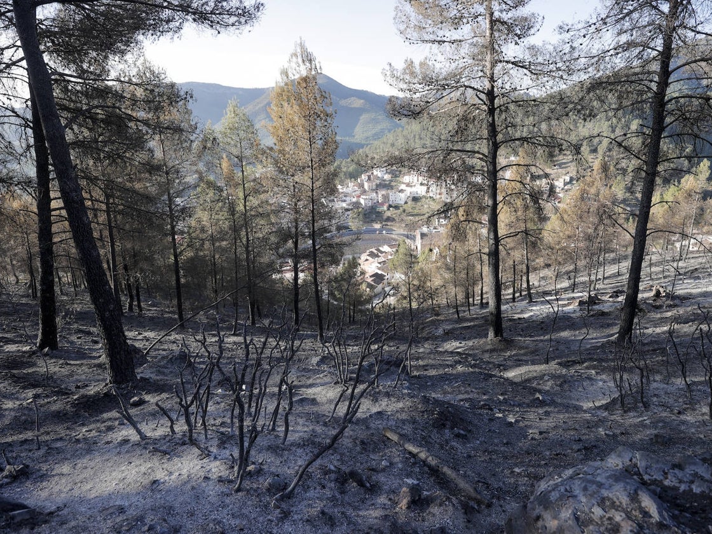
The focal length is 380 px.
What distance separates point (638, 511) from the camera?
1919mm

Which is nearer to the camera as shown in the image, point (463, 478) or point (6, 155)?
point (463, 478)

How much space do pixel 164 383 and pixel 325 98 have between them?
30.3 feet

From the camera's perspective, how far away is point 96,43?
6483 millimetres

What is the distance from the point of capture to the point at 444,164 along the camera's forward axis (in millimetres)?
8851

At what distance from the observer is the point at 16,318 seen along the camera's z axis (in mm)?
11211

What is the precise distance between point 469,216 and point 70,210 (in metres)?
8.72

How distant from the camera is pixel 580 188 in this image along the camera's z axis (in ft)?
78.5

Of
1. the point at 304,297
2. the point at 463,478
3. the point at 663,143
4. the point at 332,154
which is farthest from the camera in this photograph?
the point at 304,297

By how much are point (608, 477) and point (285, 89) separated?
1215cm

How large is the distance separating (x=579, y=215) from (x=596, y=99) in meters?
18.2

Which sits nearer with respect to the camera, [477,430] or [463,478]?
[463,478]

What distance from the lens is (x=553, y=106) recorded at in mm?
8061

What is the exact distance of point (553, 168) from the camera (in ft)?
30.4

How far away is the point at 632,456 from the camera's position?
2.39 m

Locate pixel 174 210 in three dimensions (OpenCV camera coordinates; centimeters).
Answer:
(-619, -194, 1291)

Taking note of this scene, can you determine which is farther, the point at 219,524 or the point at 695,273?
the point at 695,273

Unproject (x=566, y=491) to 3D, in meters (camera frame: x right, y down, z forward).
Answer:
(1.21, 1.29, 2.19)

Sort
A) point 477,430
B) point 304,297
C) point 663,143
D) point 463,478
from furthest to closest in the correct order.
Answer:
point 304,297, point 663,143, point 477,430, point 463,478

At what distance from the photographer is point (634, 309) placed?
7829mm

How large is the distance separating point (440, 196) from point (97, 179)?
779cm

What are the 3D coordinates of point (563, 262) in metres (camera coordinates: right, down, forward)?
(15.19, -0.31, 27.72)

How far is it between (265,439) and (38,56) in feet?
19.6
